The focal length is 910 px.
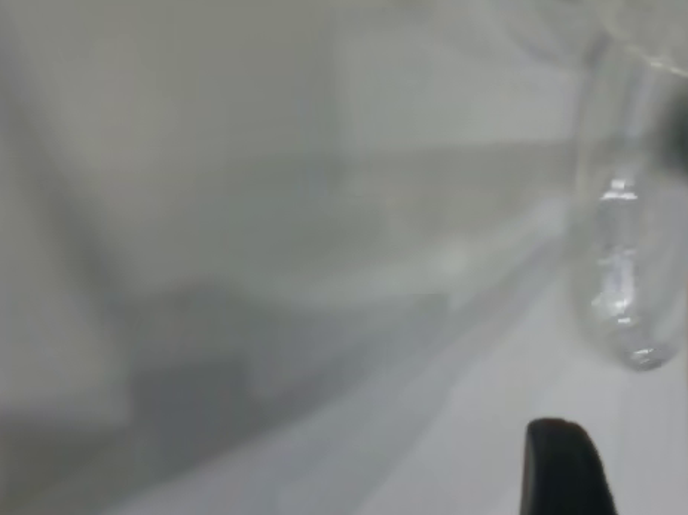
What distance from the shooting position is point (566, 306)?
20.5cm

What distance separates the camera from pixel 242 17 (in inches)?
4.48

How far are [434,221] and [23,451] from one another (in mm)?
80

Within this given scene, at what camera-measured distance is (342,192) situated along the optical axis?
0.135 meters

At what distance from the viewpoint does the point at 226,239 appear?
0.384 ft

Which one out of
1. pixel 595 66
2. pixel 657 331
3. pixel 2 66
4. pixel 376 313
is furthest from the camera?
pixel 657 331

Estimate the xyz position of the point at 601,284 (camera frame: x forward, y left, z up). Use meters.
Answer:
(0.218, -0.063, -0.006)

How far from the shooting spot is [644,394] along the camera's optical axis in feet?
0.840

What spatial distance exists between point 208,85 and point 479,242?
0.242 feet

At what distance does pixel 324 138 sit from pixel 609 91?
0.327 ft

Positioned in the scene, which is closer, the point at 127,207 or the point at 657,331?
the point at 127,207

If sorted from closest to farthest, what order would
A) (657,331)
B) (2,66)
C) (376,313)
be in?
(2,66)
(376,313)
(657,331)

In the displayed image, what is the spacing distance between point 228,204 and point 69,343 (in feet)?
0.089

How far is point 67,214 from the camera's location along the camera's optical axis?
0.323 feet

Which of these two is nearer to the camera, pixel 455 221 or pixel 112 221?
pixel 112 221

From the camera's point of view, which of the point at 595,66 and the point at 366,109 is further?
the point at 595,66

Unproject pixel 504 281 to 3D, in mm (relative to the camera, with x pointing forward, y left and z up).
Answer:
(180, -32, -5)

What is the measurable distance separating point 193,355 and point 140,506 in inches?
0.76

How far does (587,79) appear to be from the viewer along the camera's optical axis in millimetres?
194

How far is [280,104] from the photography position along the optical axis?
0.122m

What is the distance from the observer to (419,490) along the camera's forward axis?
16.6 centimetres

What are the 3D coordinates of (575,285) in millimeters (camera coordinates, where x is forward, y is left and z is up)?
(206, -53, -6)
